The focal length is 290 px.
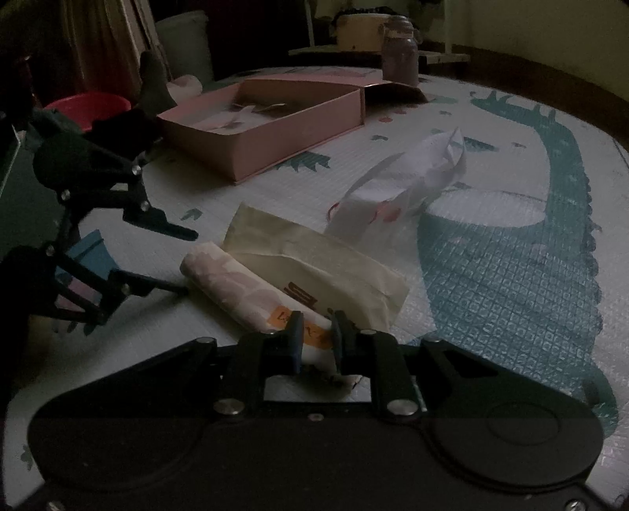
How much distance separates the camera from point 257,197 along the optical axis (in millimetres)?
303

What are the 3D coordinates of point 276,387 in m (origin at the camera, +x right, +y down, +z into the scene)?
(-0.022, 0.075, 0.151)

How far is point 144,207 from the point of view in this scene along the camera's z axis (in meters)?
0.184

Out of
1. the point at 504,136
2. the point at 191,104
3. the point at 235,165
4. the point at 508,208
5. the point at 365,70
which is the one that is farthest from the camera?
the point at 365,70

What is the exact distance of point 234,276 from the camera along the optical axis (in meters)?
0.196

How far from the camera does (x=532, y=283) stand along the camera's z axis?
0.177 m

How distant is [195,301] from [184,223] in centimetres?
11.5

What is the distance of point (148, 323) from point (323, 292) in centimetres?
14.0

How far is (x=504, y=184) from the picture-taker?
273 mm

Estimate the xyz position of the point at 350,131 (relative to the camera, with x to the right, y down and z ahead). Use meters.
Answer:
(0.051, -0.183, 0.408)

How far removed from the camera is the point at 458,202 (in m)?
0.257

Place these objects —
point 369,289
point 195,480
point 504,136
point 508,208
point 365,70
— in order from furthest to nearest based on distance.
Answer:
1. point 365,70
2. point 504,136
3. point 508,208
4. point 369,289
5. point 195,480

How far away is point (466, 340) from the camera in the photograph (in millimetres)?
157

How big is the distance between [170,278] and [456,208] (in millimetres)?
264

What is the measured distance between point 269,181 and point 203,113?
0.389 meters

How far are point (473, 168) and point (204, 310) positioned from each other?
319 mm

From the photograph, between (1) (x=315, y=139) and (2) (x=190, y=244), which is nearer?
(2) (x=190, y=244)

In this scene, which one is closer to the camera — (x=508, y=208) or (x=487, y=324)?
(x=487, y=324)

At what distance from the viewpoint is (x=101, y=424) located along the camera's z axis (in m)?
0.040

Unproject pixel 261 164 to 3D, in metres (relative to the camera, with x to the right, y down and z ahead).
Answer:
(-0.066, -0.108, 0.340)

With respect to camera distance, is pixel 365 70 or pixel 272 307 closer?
pixel 272 307

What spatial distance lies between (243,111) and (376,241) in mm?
440

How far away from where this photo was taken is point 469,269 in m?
0.197
